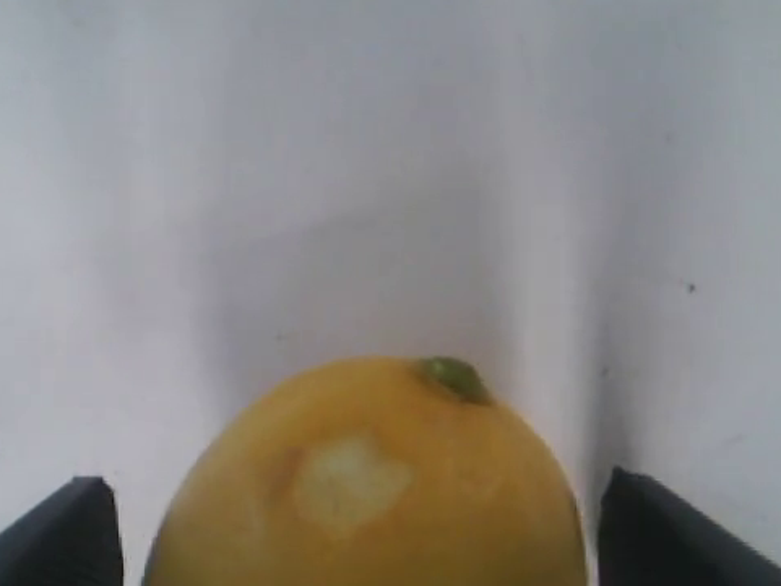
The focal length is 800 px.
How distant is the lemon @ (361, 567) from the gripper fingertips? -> Approximately 3.6 cm.
